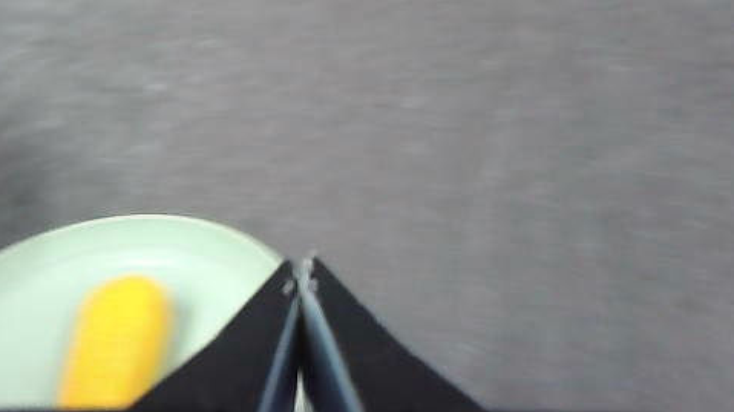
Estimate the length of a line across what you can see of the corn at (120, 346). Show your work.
Real size: about 4.2 cm
Edge pixels: (73, 334), (163, 357)
Size in the image = sqrt((163 - 73)^2 + (357 - 334)^2) = 93 px
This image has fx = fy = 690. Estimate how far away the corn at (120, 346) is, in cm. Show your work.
Depth = focal length * real size / size in the image = 690 * 4.2 / 93 = 31.2 cm
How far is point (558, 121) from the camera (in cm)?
50.7
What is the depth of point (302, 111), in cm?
53.2
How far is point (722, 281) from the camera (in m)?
0.373
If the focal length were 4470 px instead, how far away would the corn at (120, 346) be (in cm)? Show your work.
Depth = focal length * real size / size in the image = 4470 * 4.2 / 93 = 201.9 cm
